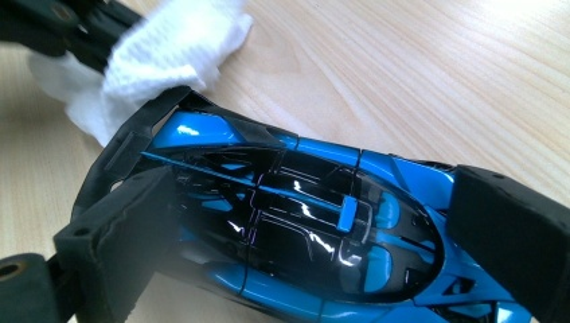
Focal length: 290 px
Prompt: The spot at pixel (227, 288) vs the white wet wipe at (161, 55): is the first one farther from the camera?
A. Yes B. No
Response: B

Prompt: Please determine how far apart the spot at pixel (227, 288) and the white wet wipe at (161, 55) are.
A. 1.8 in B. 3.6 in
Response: B

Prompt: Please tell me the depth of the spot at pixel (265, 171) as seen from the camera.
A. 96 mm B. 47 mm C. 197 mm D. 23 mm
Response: A

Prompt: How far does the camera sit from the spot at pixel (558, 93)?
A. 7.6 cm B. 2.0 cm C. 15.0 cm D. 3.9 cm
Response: C

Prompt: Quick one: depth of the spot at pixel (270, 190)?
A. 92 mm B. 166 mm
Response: A

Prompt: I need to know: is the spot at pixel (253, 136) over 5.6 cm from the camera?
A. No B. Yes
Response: B

